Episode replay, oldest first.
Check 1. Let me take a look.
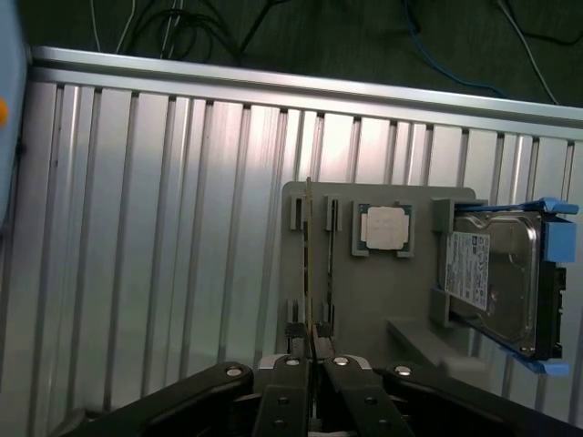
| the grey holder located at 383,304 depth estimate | 37.9 cm |
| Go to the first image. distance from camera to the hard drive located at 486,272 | 28.7 cm |
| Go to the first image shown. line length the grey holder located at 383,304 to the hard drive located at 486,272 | 11.9 cm |
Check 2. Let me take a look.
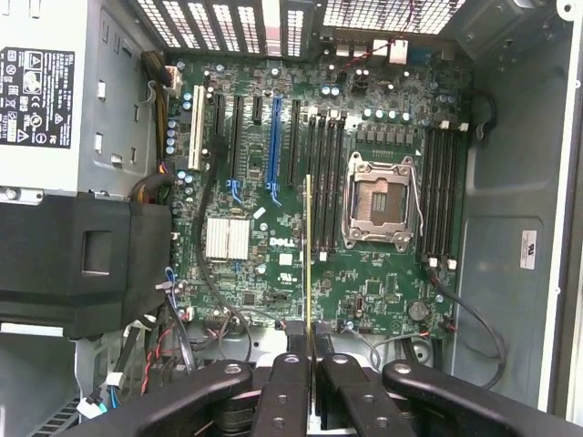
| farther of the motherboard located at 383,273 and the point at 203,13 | the motherboard located at 383,273 |
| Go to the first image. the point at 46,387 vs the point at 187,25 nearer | the point at 46,387 |
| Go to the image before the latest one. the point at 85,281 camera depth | 38.2 cm |
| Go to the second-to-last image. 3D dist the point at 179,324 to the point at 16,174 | 23.7 cm |
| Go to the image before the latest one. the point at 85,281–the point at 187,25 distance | 108.0 cm |
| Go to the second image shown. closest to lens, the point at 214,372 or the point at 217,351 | the point at 214,372 |
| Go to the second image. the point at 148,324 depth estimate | 33.0 cm |
